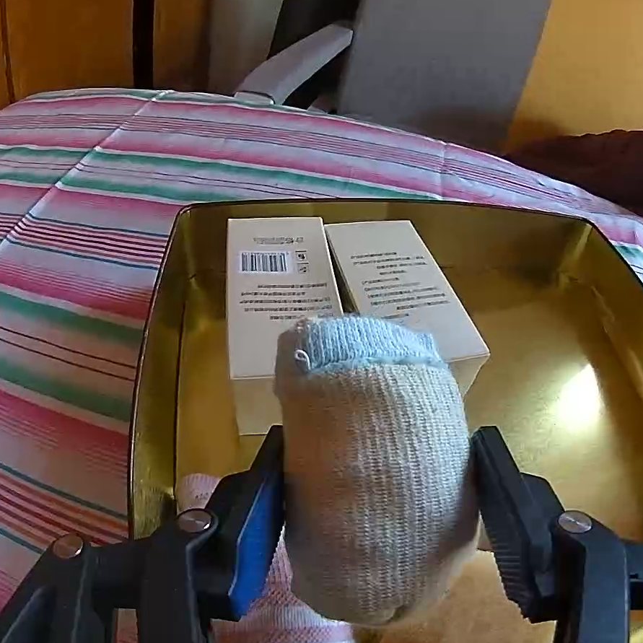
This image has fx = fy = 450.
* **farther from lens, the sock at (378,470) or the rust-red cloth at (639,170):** the rust-red cloth
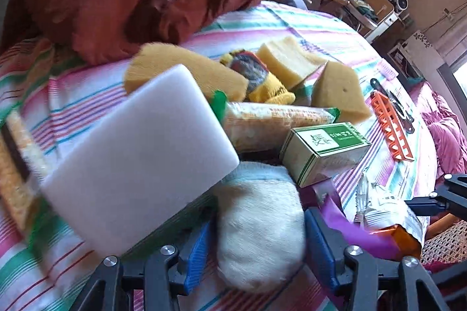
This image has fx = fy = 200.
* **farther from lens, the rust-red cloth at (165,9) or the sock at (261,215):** the rust-red cloth
